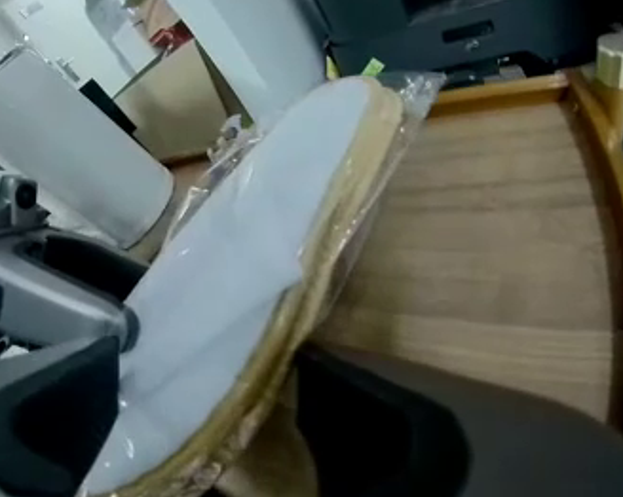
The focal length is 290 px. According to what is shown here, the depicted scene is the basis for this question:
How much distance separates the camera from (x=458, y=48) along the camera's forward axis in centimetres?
51.0

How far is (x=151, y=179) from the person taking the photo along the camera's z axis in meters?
0.311

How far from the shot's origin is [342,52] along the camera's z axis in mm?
609

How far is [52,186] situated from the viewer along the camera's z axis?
21.8 cm

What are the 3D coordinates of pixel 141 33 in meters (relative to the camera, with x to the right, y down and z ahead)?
(-0.690, -0.959, 0.896)

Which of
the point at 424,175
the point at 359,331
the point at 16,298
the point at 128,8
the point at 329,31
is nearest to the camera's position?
the point at 16,298

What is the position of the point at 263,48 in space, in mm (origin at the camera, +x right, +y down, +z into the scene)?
(-87, -466, 575)

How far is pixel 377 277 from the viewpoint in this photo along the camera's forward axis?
163mm

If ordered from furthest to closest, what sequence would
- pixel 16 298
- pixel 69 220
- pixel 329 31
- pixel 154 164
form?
pixel 329 31, pixel 154 164, pixel 69 220, pixel 16 298

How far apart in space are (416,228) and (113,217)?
1.013 feet

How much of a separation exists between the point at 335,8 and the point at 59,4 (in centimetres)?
353.3

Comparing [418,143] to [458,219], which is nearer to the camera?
[458,219]

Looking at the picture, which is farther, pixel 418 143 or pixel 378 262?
pixel 418 143

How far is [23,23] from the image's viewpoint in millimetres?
1367

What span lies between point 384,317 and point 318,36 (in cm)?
95.7

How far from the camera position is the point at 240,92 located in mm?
616

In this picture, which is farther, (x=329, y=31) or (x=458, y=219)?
(x=329, y=31)

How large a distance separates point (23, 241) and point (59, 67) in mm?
3436

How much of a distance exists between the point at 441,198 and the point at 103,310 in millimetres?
187

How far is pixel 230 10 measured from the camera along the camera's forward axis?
47.2cm

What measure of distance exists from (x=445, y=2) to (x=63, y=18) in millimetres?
3656

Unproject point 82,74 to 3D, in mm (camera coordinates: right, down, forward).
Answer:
(-2333, -1864, 2050)

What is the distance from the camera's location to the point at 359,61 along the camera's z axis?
601mm
